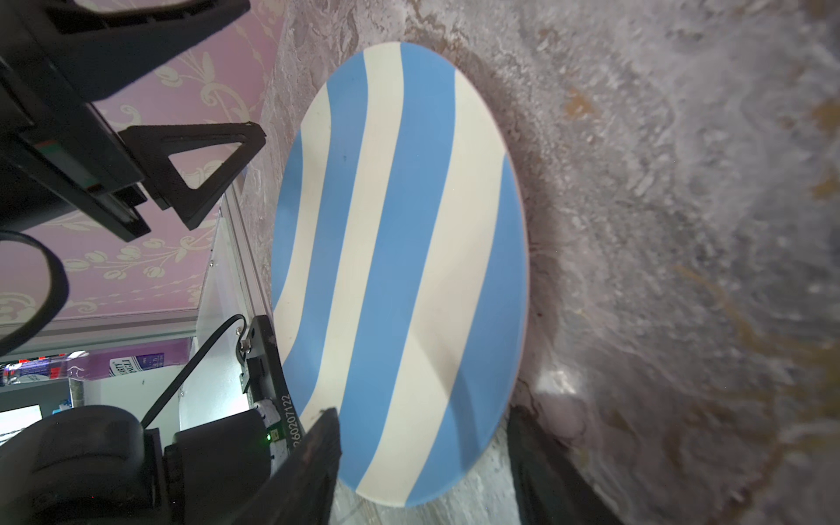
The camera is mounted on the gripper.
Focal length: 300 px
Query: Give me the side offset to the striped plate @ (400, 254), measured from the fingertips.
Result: 0.8 centimeters left
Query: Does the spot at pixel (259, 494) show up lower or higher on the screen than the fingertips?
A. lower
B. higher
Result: A
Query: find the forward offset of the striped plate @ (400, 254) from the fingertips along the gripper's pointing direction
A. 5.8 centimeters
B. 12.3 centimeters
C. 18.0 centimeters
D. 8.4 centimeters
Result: A
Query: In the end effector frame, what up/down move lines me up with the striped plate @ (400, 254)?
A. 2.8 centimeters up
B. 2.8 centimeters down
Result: A
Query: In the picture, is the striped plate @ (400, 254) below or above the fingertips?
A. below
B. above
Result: B
